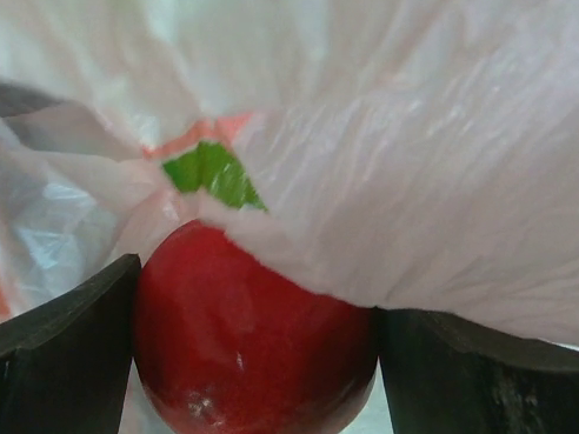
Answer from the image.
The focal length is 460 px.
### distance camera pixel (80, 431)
Roughly 5.5 centimetres from the viewpoint.

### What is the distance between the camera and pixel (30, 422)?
It's about 5.0 centimetres away.

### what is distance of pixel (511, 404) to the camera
3.2 centimetres, roughly.

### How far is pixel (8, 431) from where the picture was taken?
It's roughly 4.6 centimetres from the lens.

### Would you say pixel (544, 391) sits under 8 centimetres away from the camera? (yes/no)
yes

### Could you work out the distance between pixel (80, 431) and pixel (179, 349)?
It's about 3.1 centimetres.

